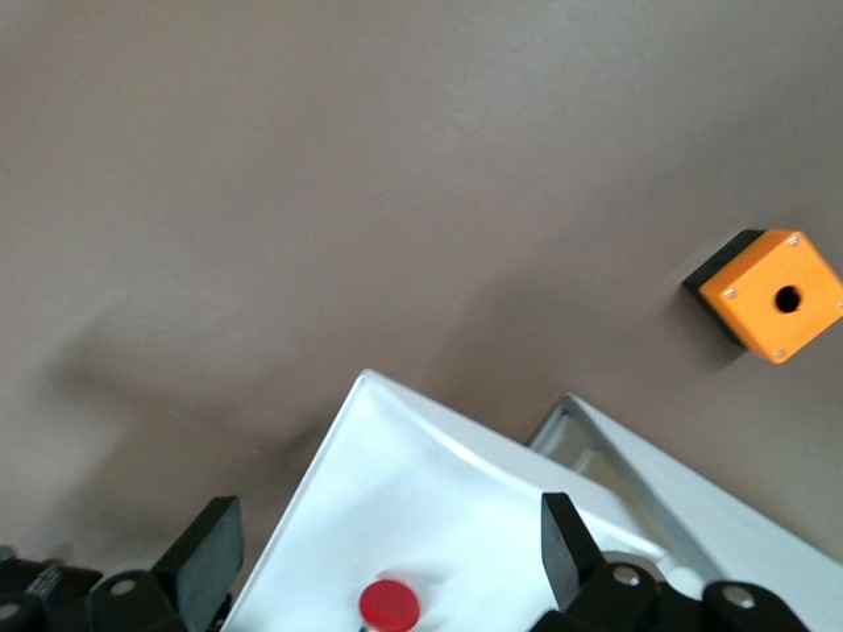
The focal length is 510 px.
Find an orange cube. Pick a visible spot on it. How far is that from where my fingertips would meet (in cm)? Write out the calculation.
Where the fingertips would meet: pixel (390, 503), depth ≈ 16.4 cm
Orange cube: pixel (768, 291), depth ≈ 38.3 cm
Ahead = object depth - fingertip depth = 38.3 - 16.4 = 21.9 cm
Right of the fingertips ≈ 27.2 cm
Down from the fingertips ≈ -8.0 cm
Straight-line distance = √(ahead² + right² + down²) = √(21.9² + 27.2² + (-8.0)²) = 35.8 cm
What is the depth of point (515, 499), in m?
0.287
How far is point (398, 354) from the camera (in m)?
0.461
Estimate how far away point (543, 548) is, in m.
0.147
